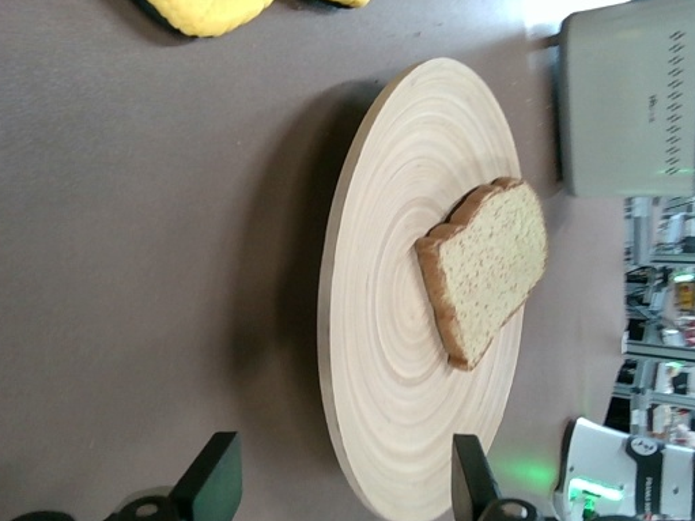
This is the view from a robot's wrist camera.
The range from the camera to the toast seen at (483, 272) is 401 mm.
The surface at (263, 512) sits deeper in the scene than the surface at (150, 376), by 55 mm.
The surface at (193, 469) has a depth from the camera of 133 mm.
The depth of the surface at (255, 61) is 255 mm.
